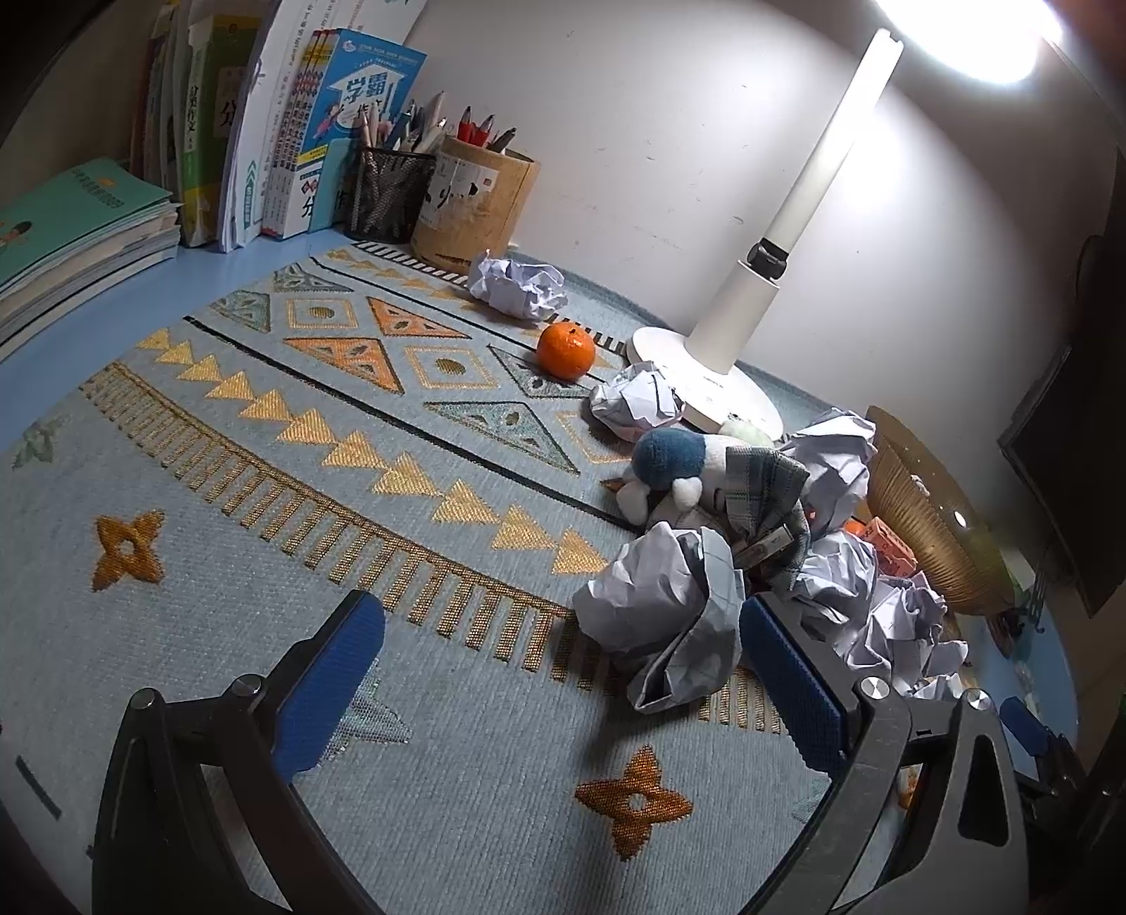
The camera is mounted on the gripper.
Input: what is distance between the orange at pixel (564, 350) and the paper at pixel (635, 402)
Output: 6.2 centimetres
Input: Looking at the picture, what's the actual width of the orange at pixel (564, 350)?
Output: 3.8 centimetres
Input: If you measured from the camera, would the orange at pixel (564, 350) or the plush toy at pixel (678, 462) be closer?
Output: the plush toy
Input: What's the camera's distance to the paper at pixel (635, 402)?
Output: 23.5 centimetres
